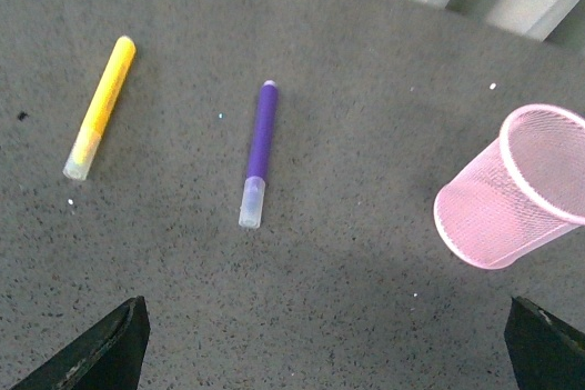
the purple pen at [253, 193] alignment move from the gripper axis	29 millimeters to the left, then 73 millimeters down
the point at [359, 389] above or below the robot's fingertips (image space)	below
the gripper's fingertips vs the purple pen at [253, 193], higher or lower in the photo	lower
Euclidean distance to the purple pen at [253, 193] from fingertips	225 millimeters
